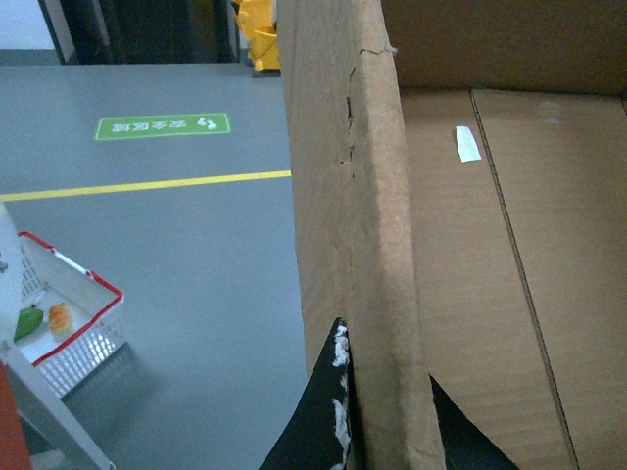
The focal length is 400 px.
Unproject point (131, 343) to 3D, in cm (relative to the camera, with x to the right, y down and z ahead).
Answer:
(-54.9, 28.6, 113.2)

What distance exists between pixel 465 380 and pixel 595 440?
0.084 meters

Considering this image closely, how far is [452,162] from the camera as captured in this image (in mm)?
294

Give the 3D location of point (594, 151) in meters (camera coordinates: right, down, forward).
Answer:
(0.218, -0.075, 0.317)

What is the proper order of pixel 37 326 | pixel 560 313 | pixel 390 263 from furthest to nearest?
pixel 37 326 → pixel 560 313 → pixel 390 263

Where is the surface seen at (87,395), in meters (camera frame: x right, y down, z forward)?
(-0.626, 0.404, 1.046)

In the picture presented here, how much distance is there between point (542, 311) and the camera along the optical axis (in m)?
0.260

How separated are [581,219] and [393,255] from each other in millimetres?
291

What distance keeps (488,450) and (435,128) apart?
27.7 cm

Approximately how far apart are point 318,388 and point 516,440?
21.2 cm

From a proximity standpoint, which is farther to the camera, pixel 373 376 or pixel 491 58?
pixel 491 58

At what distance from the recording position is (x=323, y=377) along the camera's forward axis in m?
0.074

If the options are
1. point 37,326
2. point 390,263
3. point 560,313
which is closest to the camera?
point 390,263

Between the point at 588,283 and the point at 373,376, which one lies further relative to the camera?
the point at 588,283

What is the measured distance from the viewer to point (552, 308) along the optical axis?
0.858ft

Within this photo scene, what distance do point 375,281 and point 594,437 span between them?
25.3 centimetres

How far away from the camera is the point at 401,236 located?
0.063 m

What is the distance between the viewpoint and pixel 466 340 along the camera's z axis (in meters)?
0.247

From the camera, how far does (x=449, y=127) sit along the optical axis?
0.305m

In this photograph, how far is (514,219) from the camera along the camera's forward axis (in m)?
0.284

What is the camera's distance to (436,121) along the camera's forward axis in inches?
12.01

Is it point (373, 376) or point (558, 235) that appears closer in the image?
point (373, 376)
